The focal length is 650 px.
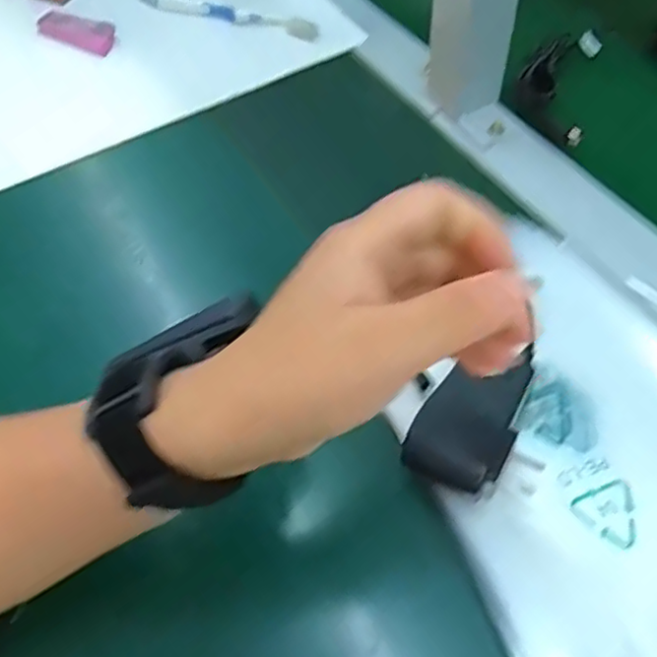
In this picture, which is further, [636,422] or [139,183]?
[139,183]

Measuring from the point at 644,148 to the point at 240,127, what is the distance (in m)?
0.505

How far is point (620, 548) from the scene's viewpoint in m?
0.308

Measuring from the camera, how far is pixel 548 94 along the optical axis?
1.610ft

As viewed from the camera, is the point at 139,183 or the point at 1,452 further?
the point at 139,183

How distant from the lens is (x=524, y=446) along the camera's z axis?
1.091 ft

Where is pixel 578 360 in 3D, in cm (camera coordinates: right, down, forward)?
(13.6, 1.6, 36.0)

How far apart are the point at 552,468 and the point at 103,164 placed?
37.4cm

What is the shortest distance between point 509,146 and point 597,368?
191 mm

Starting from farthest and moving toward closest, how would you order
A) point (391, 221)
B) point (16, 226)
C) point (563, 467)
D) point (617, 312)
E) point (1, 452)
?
point (16, 226)
point (617, 312)
point (563, 467)
point (1, 452)
point (391, 221)

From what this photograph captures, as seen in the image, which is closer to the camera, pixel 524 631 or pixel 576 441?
pixel 524 631

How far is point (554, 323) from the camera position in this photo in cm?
36.9

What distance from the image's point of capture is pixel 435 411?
31.9 cm

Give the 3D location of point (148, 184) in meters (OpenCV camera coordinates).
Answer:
(-0.142, -0.113, 0.504)

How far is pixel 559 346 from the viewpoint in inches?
14.32

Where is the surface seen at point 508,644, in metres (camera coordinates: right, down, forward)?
(0.077, 0.134, 0.289)

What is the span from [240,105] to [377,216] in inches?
13.69

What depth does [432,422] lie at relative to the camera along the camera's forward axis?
0.318 metres

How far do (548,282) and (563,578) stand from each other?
0.160 metres

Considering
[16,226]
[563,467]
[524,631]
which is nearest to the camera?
[524,631]

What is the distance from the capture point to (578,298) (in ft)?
1.242

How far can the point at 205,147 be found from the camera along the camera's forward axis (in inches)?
20.36

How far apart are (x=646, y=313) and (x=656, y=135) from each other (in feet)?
1.537
